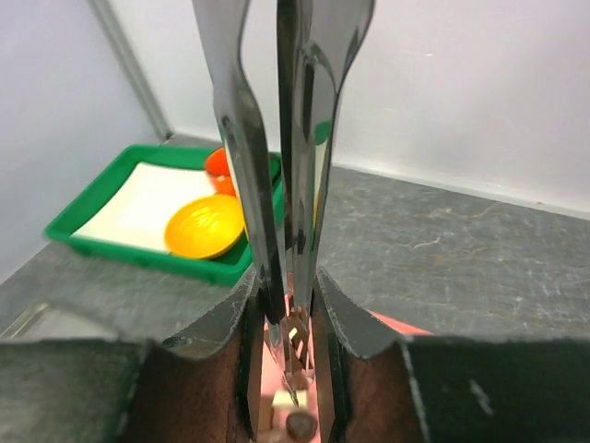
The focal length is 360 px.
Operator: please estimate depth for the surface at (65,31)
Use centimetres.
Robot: Roughly 64.6 cm.
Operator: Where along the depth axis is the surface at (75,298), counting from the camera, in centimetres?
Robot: The depth is 54.7 cm.
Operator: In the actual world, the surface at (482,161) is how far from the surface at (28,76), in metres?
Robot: 0.766 m
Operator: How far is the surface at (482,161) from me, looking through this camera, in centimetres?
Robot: Maybe 54.1 cm.
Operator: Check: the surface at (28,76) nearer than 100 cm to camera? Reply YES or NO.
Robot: YES
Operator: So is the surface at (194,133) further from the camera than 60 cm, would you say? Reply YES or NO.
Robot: YES
